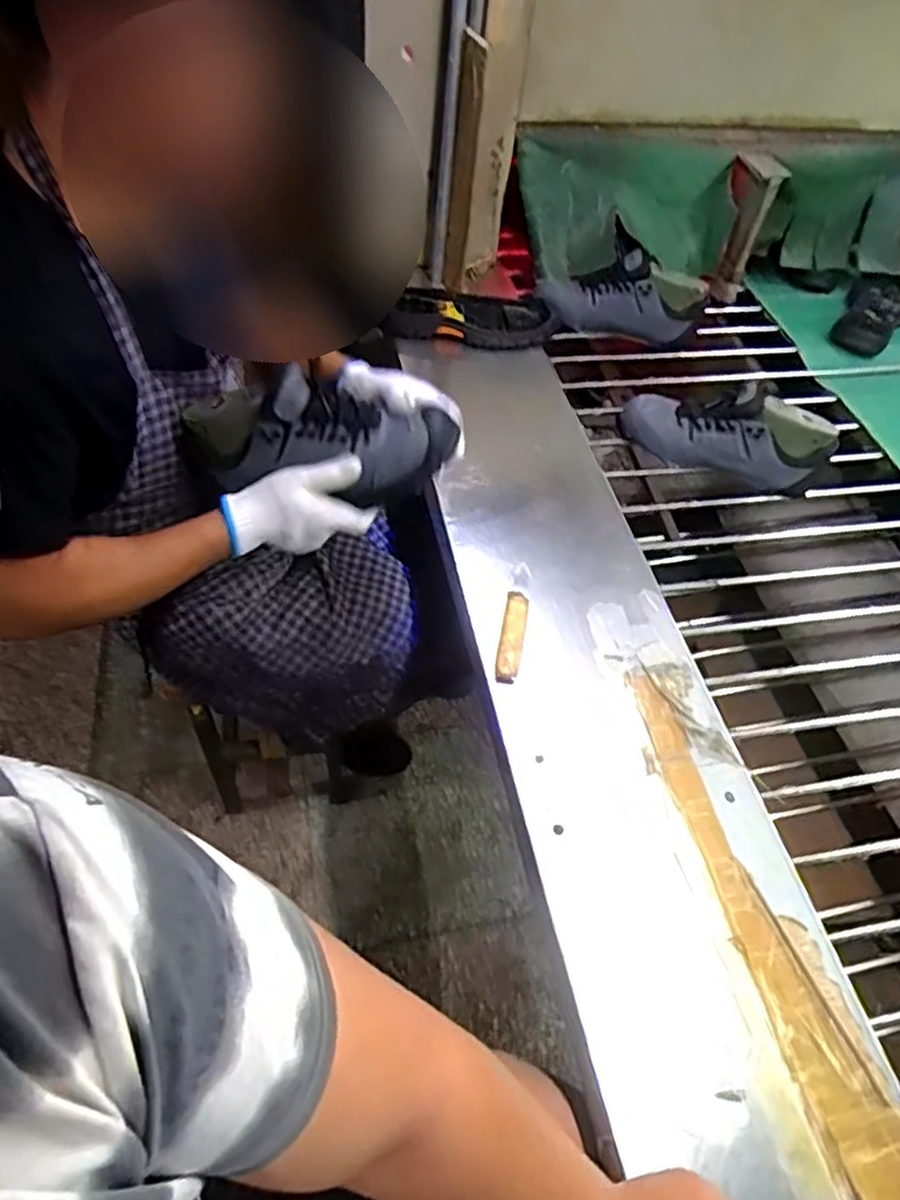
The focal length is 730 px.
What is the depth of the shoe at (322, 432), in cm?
77.6
